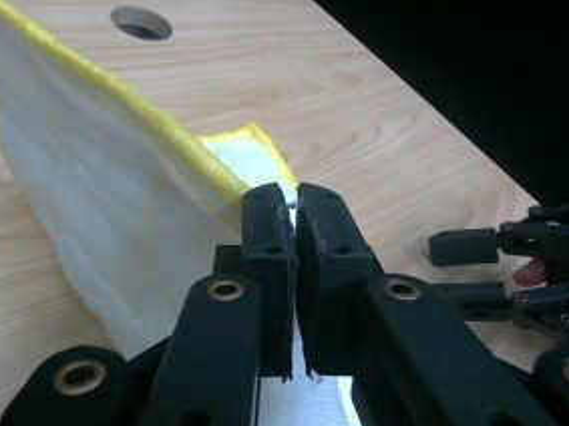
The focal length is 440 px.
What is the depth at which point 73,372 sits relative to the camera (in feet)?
0.186

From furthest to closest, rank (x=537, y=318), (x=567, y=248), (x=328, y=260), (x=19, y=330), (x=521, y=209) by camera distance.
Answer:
(x=521, y=209) → (x=567, y=248) → (x=537, y=318) → (x=19, y=330) → (x=328, y=260)

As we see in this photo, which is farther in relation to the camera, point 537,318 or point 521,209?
point 521,209

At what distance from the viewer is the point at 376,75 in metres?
0.458

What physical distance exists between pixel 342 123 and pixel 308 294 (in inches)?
11.94

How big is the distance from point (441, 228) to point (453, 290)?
0.300 feet

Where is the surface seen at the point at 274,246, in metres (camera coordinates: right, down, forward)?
(-0.002, 0.006, 0.083)

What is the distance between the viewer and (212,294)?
7.2 centimetres

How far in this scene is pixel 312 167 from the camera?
317 millimetres

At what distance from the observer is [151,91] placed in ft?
0.974

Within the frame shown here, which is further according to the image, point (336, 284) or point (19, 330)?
point (19, 330)

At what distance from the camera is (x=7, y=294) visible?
0.176 metres

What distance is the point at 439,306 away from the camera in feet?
0.233

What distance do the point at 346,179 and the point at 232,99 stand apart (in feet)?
0.346

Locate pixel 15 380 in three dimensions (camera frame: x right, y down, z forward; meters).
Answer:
(-0.103, 0.064, 0.158)

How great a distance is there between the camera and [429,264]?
30.3 centimetres

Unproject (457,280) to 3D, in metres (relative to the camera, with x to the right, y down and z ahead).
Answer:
(0.116, 0.045, 0.305)

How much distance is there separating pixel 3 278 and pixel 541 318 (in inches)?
10.19

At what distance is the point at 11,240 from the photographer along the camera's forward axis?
191 mm

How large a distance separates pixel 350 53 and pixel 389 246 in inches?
10.14

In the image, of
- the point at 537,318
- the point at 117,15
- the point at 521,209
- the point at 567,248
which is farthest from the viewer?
the point at 521,209

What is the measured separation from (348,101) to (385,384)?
0.359 m

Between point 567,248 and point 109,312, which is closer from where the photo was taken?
point 109,312
